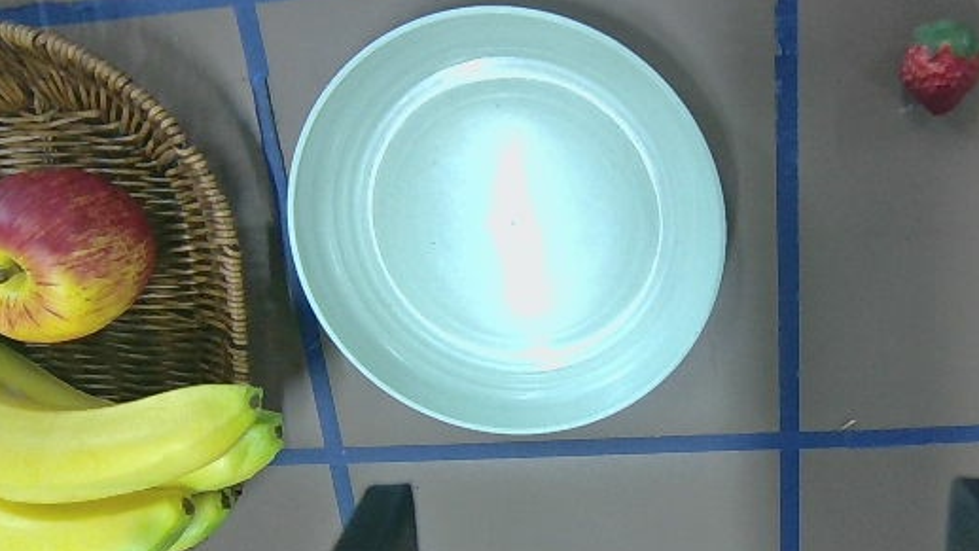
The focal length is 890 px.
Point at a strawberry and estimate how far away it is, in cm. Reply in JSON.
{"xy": [940, 63], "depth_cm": 35.8}
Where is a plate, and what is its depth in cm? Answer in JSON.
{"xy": [508, 201], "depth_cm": 40.5}
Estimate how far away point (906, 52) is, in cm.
37.8
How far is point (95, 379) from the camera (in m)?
0.450
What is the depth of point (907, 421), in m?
0.438
